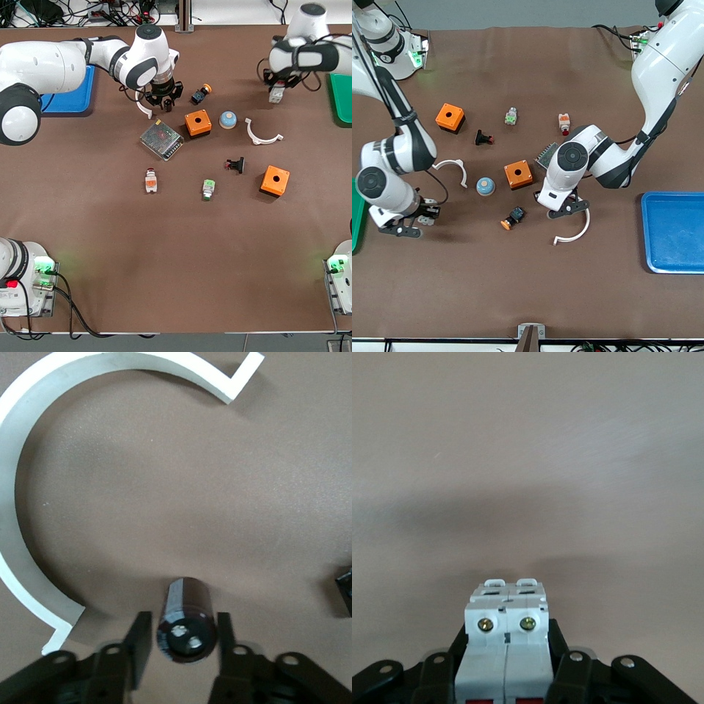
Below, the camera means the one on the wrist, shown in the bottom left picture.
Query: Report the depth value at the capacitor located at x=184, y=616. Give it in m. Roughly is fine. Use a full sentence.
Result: Looking through the camera, the capacitor located at x=184, y=616 is about 0.13m away.
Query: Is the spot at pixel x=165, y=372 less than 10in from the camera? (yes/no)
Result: yes
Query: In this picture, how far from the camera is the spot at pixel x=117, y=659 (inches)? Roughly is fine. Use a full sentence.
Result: The range from the camera to the spot at pixel x=117, y=659 is 4in.
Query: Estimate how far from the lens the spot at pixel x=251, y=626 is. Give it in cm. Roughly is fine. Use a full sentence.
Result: The distance from the camera to the spot at pixel x=251, y=626 is 19cm.
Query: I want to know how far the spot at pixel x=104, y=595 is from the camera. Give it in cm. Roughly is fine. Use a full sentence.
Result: In this image, the depth of the spot at pixel x=104, y=595 is roughly 18cm.
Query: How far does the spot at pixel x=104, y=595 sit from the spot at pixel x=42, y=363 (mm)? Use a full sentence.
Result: The Euclidean distance from the spot at pixel x=42, y=363 to the spot at pixel x=104, y=595 measures 128mm.
